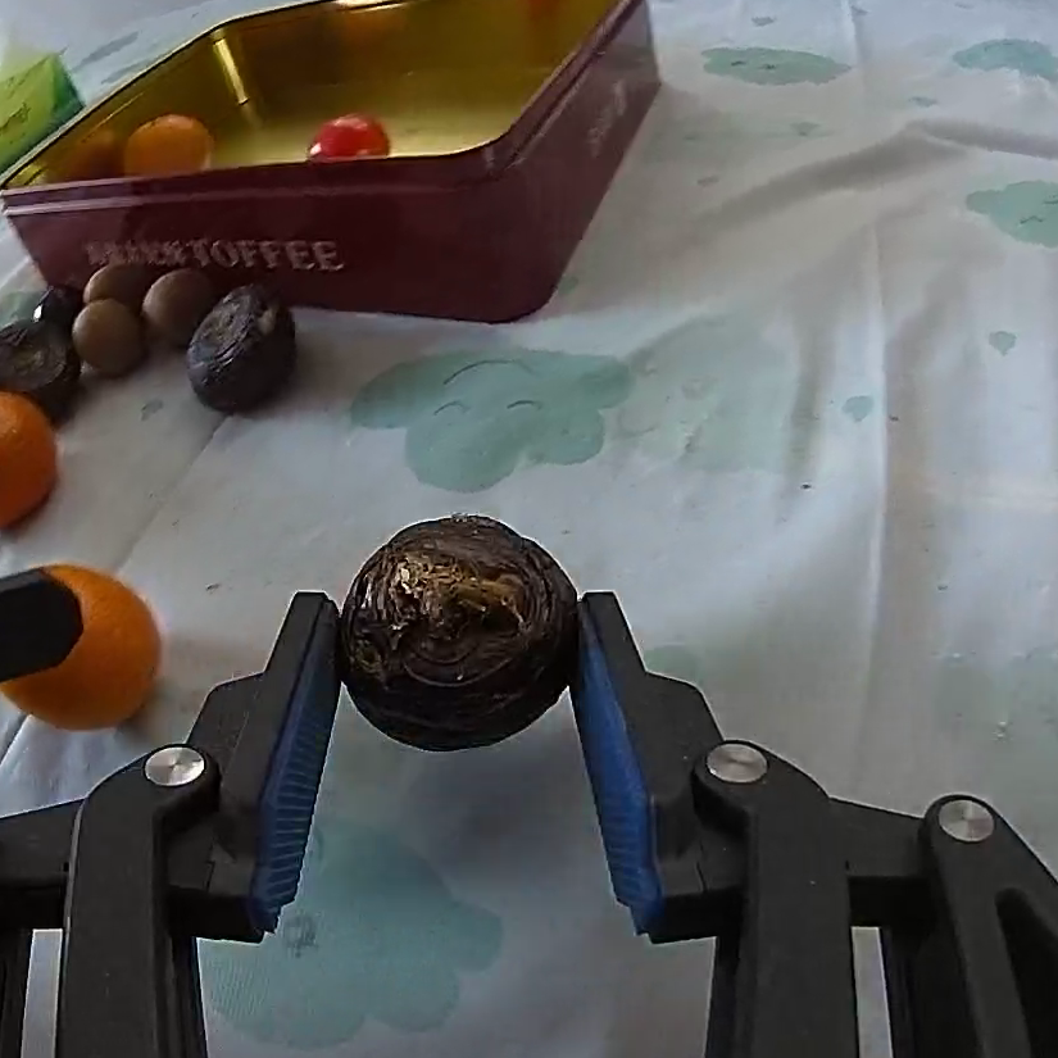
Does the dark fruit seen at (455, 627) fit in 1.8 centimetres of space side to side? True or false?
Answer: false
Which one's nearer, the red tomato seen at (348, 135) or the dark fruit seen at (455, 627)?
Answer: the dark fruit
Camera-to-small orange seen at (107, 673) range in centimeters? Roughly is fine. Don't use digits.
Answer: fourteen centimetres
